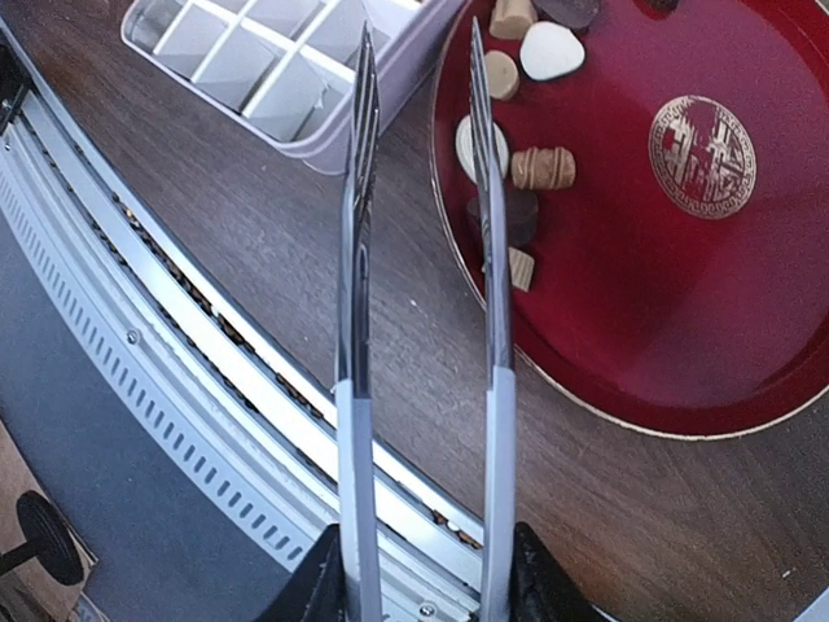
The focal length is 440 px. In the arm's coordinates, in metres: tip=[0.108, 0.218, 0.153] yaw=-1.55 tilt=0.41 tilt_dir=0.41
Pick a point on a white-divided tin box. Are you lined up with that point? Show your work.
White-divided tin box: at (294, 51)
Spot straight below the gripper: (470, 397)
Error right in the image ≈ -0.073 m
Error up in the image ≈ 0.175 m
Image right, in the arm's axes = (cos(yaw), sin(yaw)) = (cos(-1.55), sin(-1.55)) = (0.021, -1.000)
Image up, in the arm's axes = (-sin(yaw), cos(yaw)) = (1.000, 0.021)
Move = error right × image right + error up × image up = -0.073 × (0.021, -1.000) + 0.175 × (1.000, 0.021) = (0.173, 0.077) m
New position = tip + move = (0.108, 0.218) + (0.173, 0.077) = (0.281, 0.295) m
Length of the move = √(0.173² + 0.077²) = 0.189 m
Lined up (within 0.02 m)? 0.189 ≥ 0.02, so no
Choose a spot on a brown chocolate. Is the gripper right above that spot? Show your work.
Brown chocolate: at (539, 169)
Spot straight below the gripper: (470, 397)
Error right in the image ≈ 0.038 m
Error up in the image ≈ 0.116 m
Image right, in the arm's axes = (cos(yaw), sin(yaw)) = (cos(-1.55), sin(-1.55)) = (0.021, -1.000)
Image up, in the arm's axes = (-sin(yaw), cos(yaw)) = (1.000, 0.021)
Move = error right × image right + error up × image up = 0.038 × (0.021, -1.000) + 0.116 × (1.000, 0.021) = (0.117, -0.036) m
New position = tip + move = (0.108, 0.218) + (0.117, -0.036) = (0.225, 0.182) m
Length of the move = √(0.117² + (-0.036)²) = 0.122 m
Lined up (within 0.02 m)? 0.122 ≥ 0.02, so no
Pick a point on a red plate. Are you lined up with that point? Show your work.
Red plate: at (675, 318)
Spot straight below the gripper: (470, 397)
Error right in the image ≈ 0.114 m
Error up in the image ≈ 0.041 m
Image right, in the arm's axes = (cos(yaw), sin(yaw)) = (cos(-1.55), sin(-1.55)) = (0.021, -1.000)
Image up, in the arm's axes = (-sin(yaw), cos(yaw)) = (1.000, 0.021)
Move = error right × image right + error up × image up = 0.114 × (0.021, -1.000) + 0.041 × (1.000, 0.021) = (0.043, -0.113) m
New position = tip + move = (0.108, 0.218) + (0.043, -0.113) = (0.151, 0.105) m
Length of the move = √(0.043² + (-0.113)²) = 0.121 m
Lined up (within 0.02 m)? 0.121 ≥ 0.02, so no
